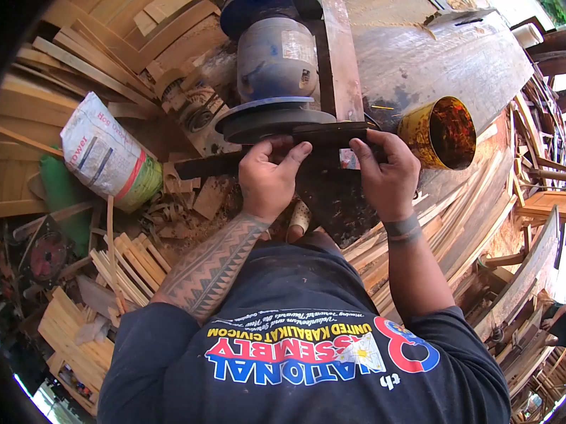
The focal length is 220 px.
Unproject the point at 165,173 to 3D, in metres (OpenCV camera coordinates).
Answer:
(-0.678, -0.222, 1.107)

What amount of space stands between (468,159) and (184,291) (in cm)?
62.1

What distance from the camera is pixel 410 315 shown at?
30.0cm

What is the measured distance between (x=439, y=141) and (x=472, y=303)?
1916 millimetres

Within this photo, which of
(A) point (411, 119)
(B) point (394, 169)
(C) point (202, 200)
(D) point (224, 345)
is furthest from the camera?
(C) point (202, 200)

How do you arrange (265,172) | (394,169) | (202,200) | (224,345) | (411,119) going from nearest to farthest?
1. (224,345)
2. (394,169)
3. (265,172)
4. (411,119)
5. (202,200)

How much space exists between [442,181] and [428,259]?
1.128m

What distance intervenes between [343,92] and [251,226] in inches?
10.89

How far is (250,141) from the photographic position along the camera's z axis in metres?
0.323

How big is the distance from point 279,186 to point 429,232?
134.4 centimetres

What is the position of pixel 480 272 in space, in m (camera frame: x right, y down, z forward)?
(1.702, 0.525, 1.258)

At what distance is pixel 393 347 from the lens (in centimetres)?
18.1

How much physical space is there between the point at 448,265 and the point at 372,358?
1.431 m

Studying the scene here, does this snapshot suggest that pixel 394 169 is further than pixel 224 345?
Yes

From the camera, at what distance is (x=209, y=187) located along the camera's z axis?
3.943ft

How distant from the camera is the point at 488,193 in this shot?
1045 mm

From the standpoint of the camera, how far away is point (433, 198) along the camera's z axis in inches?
44.52

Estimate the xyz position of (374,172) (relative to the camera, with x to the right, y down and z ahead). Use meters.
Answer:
(0.121, -0.054, 0.270)

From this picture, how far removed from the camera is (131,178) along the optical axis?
0.903m

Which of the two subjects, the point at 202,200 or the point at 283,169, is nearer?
the point at 283,169

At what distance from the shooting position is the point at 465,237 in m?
1.043

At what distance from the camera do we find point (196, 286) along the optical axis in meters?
0.303

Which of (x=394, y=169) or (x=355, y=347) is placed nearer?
(x=355, y=347)
